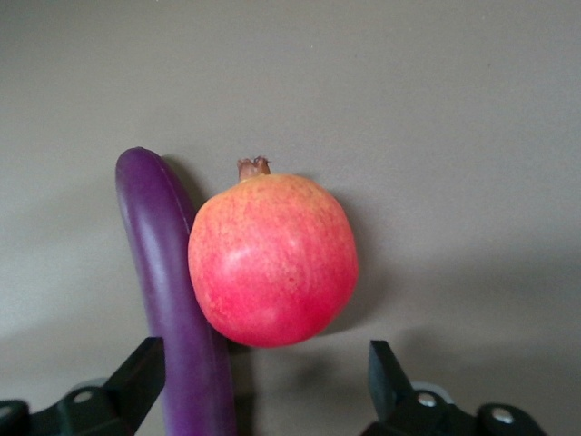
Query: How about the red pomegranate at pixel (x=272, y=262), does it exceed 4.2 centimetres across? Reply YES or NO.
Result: YES
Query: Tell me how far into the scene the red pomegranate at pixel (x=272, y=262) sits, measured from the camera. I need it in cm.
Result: 13.4 centimetres, roughly.
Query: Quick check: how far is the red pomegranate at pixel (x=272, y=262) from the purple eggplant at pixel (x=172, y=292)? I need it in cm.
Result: About 7.3 centimetres.
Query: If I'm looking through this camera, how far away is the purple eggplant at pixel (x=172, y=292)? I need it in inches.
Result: Somewhere near 7.0 inches.
